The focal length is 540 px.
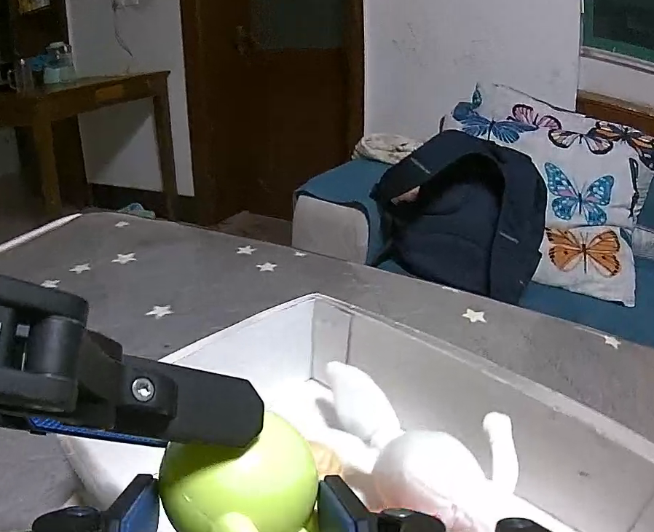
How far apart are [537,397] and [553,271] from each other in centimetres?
118.1

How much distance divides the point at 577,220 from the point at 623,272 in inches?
7.41

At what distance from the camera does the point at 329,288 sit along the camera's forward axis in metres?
0.530

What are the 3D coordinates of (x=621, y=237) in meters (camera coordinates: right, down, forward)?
(0.830, -0.111, 1.363)

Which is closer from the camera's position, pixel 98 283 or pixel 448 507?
pixel 448 507

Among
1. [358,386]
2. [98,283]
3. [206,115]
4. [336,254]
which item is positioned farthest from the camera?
[206,115]

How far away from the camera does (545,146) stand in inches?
56.79

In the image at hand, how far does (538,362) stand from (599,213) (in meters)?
1.140

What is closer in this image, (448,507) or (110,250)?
(448,507)

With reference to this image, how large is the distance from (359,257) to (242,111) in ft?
5.078

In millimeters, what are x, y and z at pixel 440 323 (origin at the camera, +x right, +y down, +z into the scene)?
(102, 49, 478)

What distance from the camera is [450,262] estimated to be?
4.098 feet

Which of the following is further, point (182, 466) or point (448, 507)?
point (448, 507)

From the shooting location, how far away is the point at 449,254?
1249 mm

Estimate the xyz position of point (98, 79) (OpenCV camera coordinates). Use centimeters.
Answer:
(-98.4, -87.9, 220.1)

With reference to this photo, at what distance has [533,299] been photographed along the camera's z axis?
50.01 inches

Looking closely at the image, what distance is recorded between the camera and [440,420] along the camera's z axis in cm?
30.9

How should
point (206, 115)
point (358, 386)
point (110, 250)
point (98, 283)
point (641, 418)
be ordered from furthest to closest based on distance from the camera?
point (206, 115) > point (110, 250) > point (98, 283) > point (641, 418) > point (358, 386)

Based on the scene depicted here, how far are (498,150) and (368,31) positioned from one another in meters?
1.001

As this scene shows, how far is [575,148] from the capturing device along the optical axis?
1.417 meters

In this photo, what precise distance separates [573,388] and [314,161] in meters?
2.151

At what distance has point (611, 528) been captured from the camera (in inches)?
9.46

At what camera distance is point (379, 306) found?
50.2 cm
